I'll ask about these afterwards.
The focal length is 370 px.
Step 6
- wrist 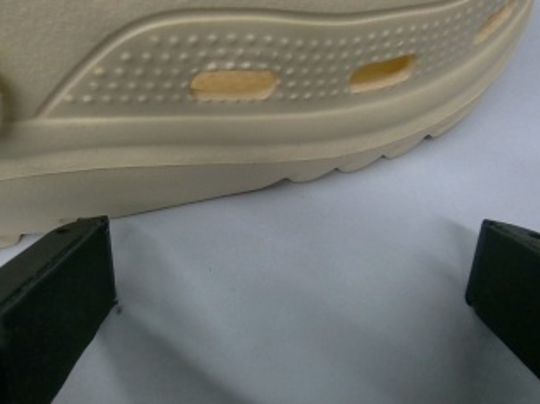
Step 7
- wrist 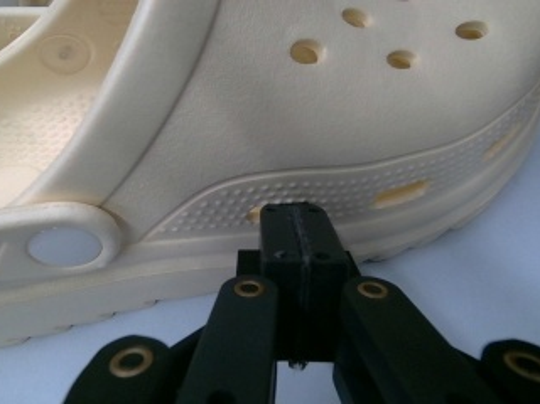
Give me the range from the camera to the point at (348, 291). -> 69mm.
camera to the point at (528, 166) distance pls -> 149mm.
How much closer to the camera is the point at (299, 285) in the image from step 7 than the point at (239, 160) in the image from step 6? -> 27mm.
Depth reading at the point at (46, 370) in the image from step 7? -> 125mm.
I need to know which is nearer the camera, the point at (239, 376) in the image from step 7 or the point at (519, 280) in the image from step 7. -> The point at (239, 376) in the image from step 7.
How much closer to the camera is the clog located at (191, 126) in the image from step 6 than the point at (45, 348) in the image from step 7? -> 33mm.
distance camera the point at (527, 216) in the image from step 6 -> 118mm.
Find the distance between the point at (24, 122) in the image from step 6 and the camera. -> 74mm.
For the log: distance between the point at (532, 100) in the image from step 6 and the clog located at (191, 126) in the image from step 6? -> 129mm.
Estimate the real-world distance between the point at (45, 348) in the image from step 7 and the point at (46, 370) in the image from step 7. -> 10mm.
